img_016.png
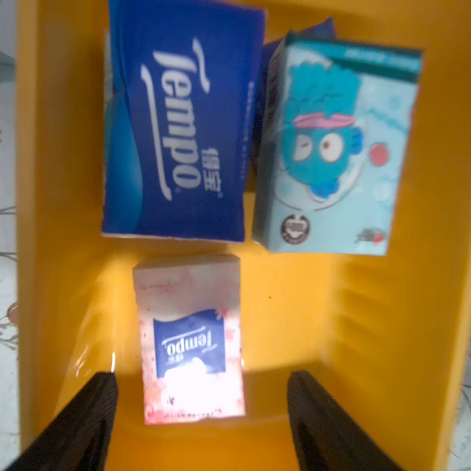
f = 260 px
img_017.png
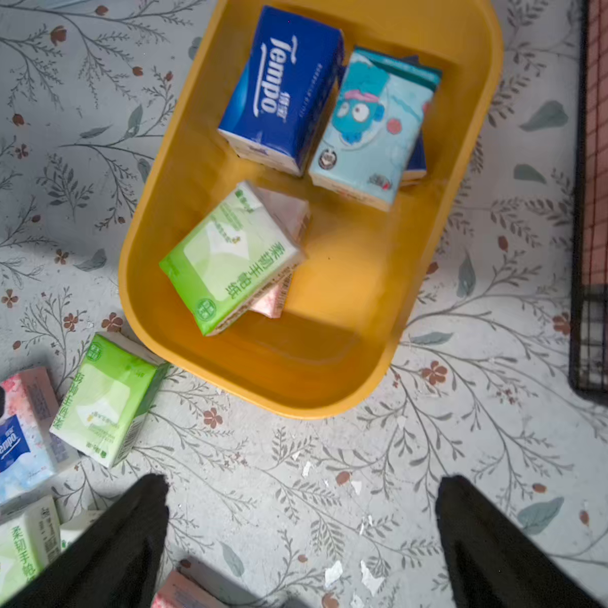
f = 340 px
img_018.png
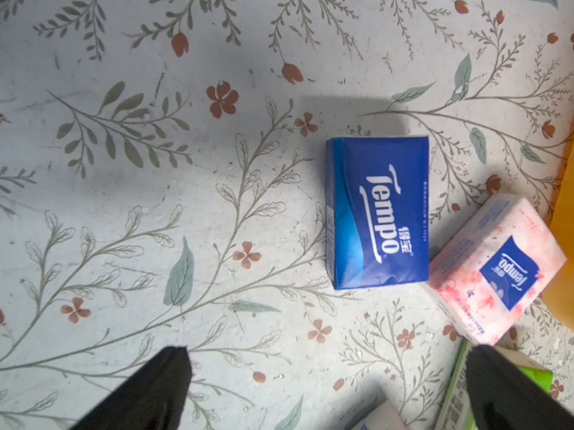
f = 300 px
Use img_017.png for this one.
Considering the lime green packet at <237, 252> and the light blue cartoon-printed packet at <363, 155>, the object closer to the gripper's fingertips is the lime green packet.
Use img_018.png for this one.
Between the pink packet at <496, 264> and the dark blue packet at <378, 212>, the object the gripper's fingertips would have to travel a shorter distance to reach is the dark blue packet.
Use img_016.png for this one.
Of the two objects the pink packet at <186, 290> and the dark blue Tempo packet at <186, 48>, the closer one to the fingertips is the pink packet.
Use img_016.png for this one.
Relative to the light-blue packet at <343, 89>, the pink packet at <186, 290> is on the left in the image.
